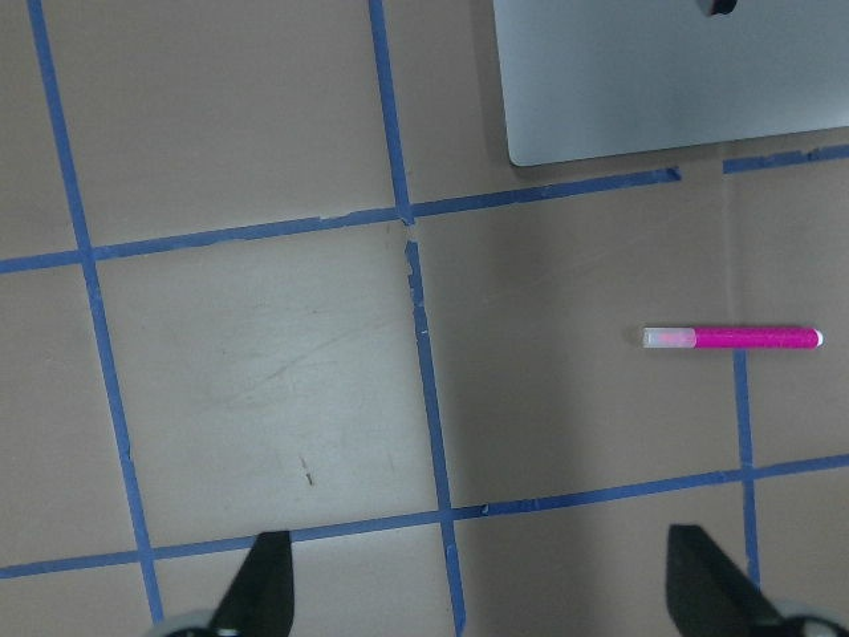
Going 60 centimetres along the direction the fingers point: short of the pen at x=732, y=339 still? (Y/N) N
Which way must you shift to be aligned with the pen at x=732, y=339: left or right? right
